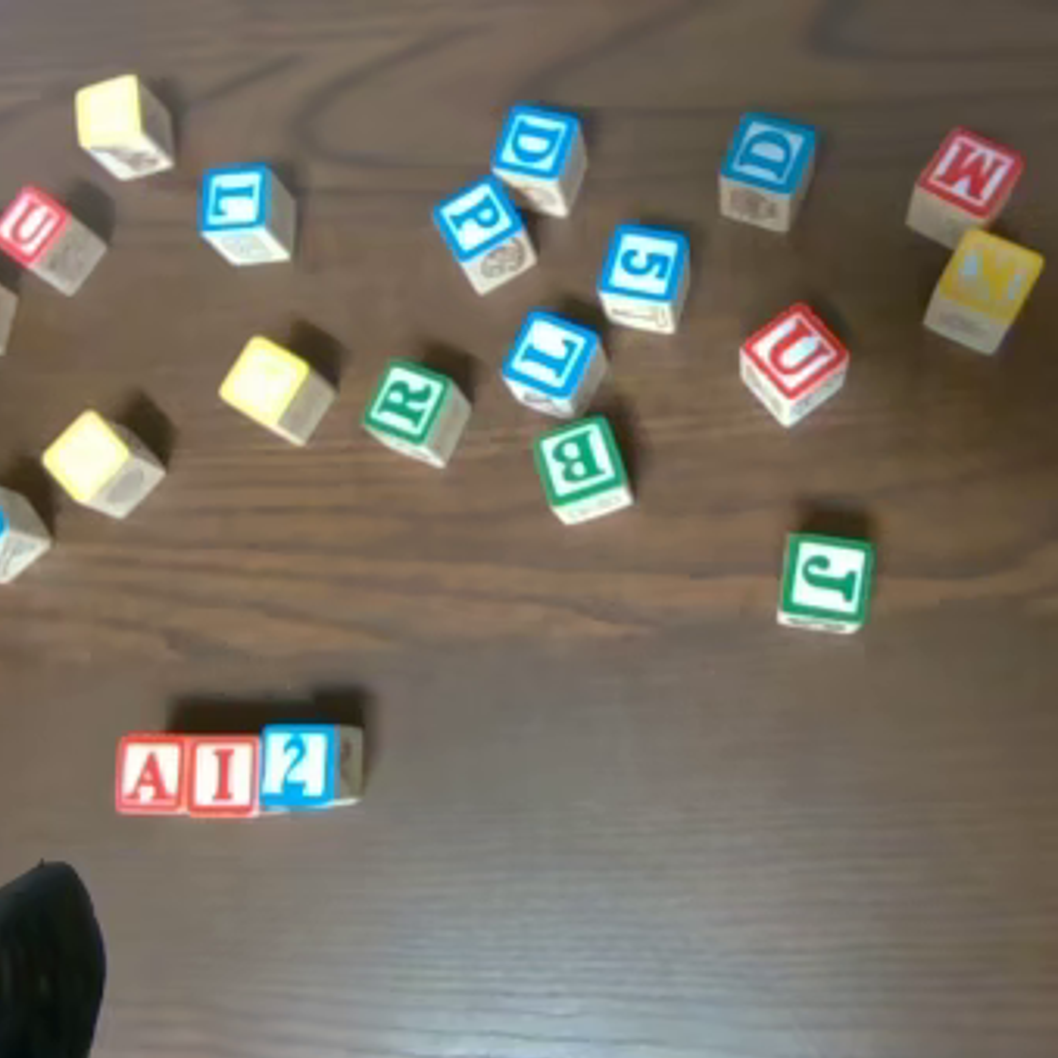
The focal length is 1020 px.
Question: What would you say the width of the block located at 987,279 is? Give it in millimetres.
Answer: 31 millimetres

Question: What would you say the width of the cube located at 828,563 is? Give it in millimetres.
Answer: 30 millimetres

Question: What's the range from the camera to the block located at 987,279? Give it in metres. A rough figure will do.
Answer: 0.38 metres

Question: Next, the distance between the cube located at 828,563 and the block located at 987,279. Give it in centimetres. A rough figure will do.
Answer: 12 centimetres

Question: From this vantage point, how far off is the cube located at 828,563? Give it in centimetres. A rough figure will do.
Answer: 37 centimetres

